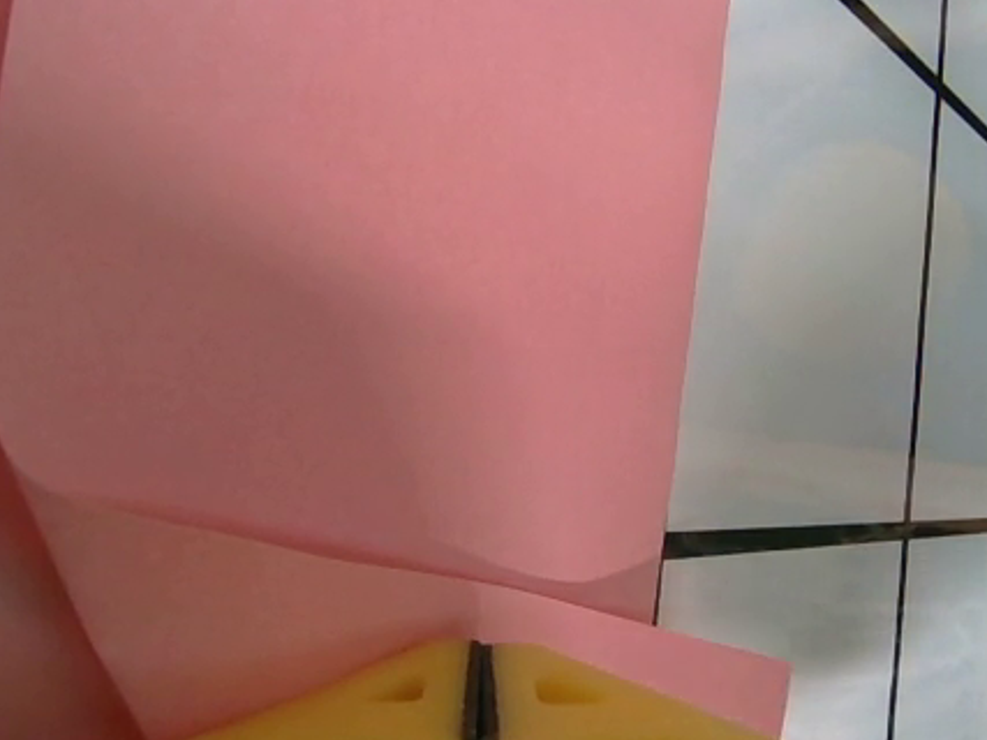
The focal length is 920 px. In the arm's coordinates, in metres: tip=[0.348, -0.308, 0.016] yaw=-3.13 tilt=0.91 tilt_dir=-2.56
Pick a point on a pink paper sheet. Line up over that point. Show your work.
Pink paper sheet: pixel (12, 660)
Going straight down, the gripper lands at: (430, 667)
Gap right in the picture ≈ -0.043 m
Gap up in the picture ≈ 0.011 m
Picture right, in the arm's axes = (cos(yaw), sin(yaw)) = (cos(-3.13), sin(-3.13)) = (-1.000, -0.012)
Picture up, in the arm's axes = (-sin(yaw), cos(yaw)) = (0.012, -1.000)
Move = gap right · picture right + gap up · picture up = -0.043 · (-1.000, -0.012) + 0.011 · (0.012, -1.000) = (0.043, -0.010) m
Target = tip + move = (0.348, -0.308) + (0.043, -0.010) = (0.391, -0.318) m
Length of the move = √(0.043² + (-0.010)²) = 0.044 m
Lined up before moving (within 0.02 m)? 0.044 ≥ 0.02, so no
